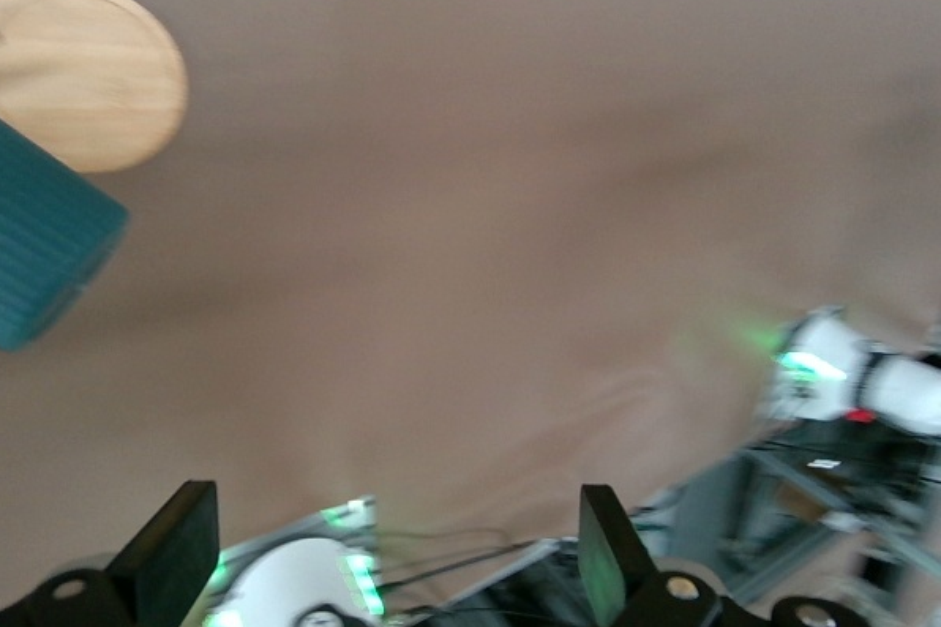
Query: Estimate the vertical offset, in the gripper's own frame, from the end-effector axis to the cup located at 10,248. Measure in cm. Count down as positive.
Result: -6.1
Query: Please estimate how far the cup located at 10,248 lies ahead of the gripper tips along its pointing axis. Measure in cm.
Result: 7.5
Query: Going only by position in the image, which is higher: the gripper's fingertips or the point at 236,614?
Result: the gripper's fingertips
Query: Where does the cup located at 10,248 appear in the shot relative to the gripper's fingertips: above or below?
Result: above
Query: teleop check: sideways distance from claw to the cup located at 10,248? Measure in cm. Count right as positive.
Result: -15.6
